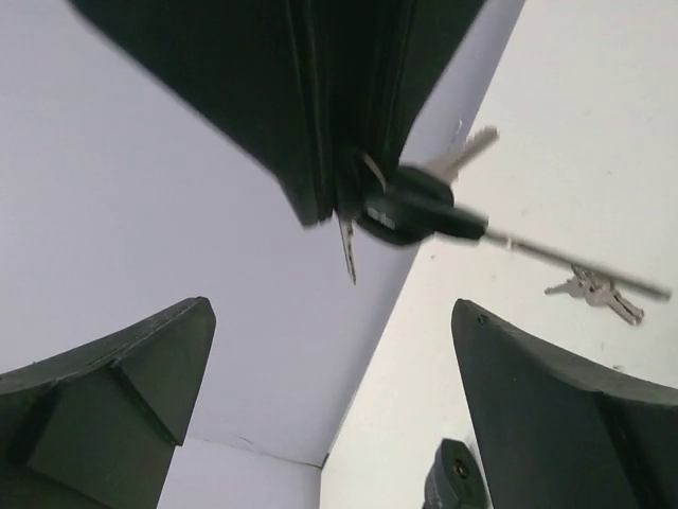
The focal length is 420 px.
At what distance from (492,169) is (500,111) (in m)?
0.079

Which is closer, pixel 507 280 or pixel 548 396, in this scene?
pixel 548 396

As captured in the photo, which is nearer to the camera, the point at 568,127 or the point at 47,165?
the point at 568,127

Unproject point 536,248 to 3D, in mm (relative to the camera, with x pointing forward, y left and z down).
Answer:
(321, -150, -8)

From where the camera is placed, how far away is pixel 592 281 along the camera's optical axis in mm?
255

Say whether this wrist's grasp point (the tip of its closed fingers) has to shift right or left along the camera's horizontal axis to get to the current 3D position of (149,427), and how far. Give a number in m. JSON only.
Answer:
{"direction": "left", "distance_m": 0.045}

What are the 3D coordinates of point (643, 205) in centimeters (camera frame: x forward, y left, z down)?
(23.6, -17.3, -3.1)

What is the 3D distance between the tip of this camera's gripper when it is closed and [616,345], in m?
0.175

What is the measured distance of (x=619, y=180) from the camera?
0.857 ft

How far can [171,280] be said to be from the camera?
69.7cm

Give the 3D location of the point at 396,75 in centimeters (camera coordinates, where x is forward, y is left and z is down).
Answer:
(7.0, -0.9, -3.1)

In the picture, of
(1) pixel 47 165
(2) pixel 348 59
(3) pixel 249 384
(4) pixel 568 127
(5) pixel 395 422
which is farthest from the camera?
(3) pixel 249 384

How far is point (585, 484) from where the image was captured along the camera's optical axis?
2.72 inches

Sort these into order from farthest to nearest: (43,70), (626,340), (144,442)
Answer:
(43,70), (626,340), (144,442)

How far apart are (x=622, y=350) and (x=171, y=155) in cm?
60.3

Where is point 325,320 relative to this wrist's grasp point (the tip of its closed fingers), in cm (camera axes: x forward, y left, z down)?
(58.8, 2.7, 9.4)

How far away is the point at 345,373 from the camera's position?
0.784m

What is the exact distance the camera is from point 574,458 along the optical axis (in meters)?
0.071

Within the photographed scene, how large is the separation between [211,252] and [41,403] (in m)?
0.636

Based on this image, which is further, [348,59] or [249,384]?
[249,384]

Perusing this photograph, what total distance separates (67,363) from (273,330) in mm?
671

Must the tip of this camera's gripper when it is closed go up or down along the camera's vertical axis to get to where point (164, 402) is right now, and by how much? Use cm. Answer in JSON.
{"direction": "down", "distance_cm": 2.3}

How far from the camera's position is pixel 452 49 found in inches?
2.82

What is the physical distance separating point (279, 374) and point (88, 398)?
73.3 cm

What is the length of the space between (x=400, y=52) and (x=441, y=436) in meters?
0.392

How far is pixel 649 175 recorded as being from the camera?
0.779ft

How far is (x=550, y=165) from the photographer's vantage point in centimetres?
34.6
